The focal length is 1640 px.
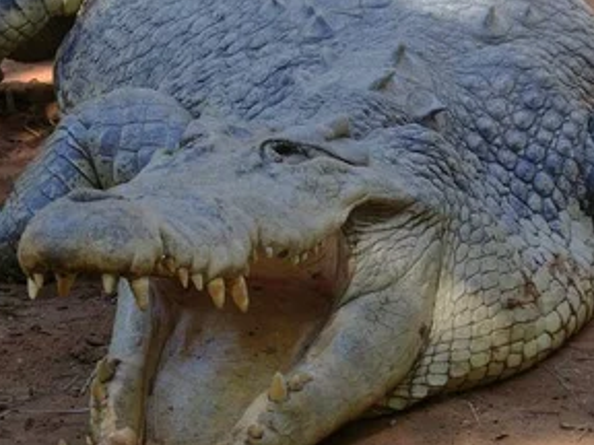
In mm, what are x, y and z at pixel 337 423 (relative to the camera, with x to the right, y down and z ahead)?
(88, 443, 3645)

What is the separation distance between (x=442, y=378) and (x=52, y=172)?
4.58 feet

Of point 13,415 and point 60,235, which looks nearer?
point 60,235

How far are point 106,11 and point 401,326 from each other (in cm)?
236

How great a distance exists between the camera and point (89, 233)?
2.97 meters

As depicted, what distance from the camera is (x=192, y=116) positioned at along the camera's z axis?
4786 millimetres

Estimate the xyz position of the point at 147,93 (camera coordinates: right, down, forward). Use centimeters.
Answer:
(-43, -37, 471)

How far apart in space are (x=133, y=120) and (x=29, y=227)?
64.6 inches

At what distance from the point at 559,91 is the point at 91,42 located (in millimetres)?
1807

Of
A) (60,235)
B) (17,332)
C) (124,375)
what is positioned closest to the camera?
(60,235)

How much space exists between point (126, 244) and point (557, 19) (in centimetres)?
241

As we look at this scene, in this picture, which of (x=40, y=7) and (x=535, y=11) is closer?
(x=535, y=11)

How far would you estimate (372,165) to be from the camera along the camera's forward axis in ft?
12.7

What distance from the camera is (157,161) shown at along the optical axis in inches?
145

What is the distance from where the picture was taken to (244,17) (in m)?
5.05

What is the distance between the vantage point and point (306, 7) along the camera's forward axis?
4874 mm

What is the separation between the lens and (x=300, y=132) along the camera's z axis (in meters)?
3.79

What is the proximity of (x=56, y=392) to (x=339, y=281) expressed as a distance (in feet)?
2.74

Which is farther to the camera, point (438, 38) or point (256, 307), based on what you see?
point (438, 38)

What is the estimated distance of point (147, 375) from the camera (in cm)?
365

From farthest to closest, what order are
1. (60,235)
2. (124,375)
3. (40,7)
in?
1. (40,7)
2. (124,375)
3. (60,235)

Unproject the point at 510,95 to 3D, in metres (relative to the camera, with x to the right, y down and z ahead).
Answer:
(0.58, -0.35, 4.52)

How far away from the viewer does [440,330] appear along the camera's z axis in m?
3.95
